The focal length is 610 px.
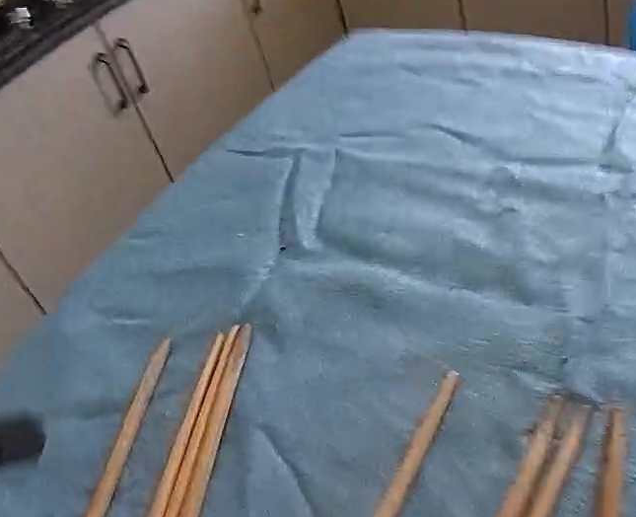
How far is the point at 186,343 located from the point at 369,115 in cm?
23.2

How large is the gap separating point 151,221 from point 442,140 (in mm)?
204

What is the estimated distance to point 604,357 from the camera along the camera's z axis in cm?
24.0

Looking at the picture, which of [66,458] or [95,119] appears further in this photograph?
[95,119]

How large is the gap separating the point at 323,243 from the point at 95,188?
862mm

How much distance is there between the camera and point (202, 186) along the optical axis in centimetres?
42.8

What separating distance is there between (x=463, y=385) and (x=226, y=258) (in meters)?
0.168

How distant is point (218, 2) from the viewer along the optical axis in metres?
1.254

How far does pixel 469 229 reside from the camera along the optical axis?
32.4 centimetres

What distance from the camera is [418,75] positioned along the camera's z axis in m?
0.487

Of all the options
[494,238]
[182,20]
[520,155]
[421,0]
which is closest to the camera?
[494,238]

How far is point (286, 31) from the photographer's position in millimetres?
1465

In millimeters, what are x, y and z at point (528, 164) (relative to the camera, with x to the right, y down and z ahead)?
(127, -63, 359)

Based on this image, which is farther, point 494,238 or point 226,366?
point 494,238

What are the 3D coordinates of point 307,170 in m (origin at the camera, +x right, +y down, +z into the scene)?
(-0.008, -0.060, 0.408)

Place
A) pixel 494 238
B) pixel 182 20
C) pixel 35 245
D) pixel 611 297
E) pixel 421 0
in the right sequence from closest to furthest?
pixel 611 297, pixel 494 238, pixel 35 245, pixel 182 20, pixel 421 0

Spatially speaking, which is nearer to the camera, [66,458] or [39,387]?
[66,458]

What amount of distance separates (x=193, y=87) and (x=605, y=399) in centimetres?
117.7

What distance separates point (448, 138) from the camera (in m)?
0.400

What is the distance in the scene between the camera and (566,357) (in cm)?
24.5

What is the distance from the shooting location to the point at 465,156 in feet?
1.244

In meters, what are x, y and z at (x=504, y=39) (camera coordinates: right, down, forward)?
(0.163, -0.208, 0.513)

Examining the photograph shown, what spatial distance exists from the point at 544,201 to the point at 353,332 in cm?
13.7
